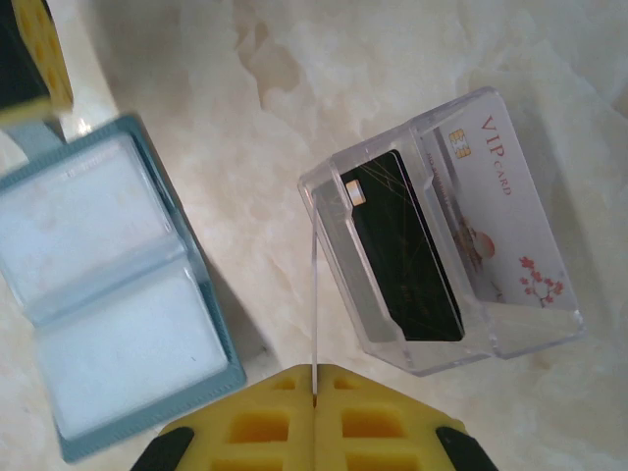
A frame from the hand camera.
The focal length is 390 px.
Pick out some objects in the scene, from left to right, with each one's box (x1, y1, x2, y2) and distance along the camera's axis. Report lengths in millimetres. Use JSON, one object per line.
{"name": "clear plastic card holder", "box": [299, 88, 584, 376], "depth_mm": 160}
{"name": "black card", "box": [341, 150, 464, 341], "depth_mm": 171}
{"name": "white VIP card", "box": [419, 93, 577, 310], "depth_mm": 154}

